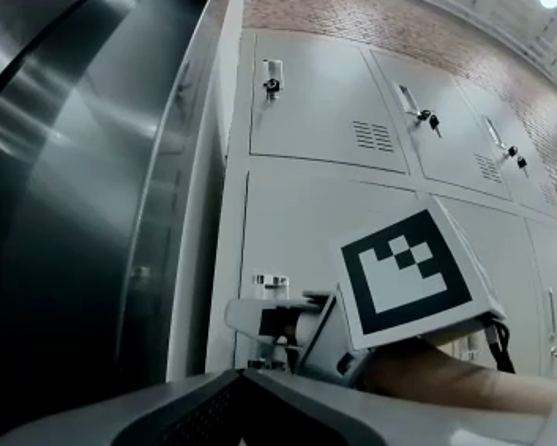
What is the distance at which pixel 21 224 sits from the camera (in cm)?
8.6

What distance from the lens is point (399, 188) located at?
0.37 metres

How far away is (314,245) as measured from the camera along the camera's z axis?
0.30m

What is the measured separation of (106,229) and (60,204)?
0.04m

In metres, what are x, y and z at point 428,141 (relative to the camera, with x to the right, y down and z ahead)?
(0.290, -0.163, 0.435)

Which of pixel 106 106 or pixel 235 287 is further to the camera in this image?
pixel 235 287

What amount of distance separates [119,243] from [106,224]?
0.01m

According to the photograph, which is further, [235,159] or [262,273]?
[235,159]

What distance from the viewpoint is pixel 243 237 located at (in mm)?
290

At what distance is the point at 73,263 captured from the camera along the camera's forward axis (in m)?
0.08

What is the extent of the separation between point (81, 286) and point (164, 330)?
2.47 inches

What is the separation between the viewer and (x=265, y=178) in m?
0.33

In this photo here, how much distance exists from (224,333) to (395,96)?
55.6 centimetres

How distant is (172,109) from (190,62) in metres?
0.07

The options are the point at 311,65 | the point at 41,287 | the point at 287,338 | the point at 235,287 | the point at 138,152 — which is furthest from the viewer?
the point at 311,65

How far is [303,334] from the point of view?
0.14 metres

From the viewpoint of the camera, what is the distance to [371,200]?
34.4cm

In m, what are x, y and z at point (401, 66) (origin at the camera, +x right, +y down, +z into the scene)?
(0.325, -0.406, 0.558)

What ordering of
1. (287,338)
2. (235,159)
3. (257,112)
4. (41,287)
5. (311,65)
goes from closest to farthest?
1. (41,287)
2. (287,338)
3. (235,159)
4. (257,112)
5. (311,65)

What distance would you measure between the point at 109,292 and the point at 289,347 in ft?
0.38

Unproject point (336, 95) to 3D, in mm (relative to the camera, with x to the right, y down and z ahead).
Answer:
(116, -246, 445)

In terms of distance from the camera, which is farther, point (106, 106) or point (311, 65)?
point (311, 65)

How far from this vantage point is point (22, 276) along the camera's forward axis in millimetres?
74
